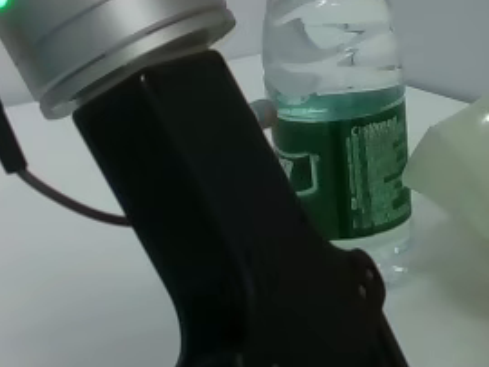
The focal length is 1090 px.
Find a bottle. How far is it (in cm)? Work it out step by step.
Location: (334, 80)
Endpoints: (266, 87), (401, 70)
Apparent size = √((401 − 266)² + (87 − 70)²) = 136 px
Physical size ≈ 5.7 cm
Depth = focal length × physical size ÷ apparent size = 1090 × 5.7 ÷ 136 = 45.7 cm
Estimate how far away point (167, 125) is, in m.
0.25
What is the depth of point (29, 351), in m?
0.46
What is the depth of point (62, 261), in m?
0.55
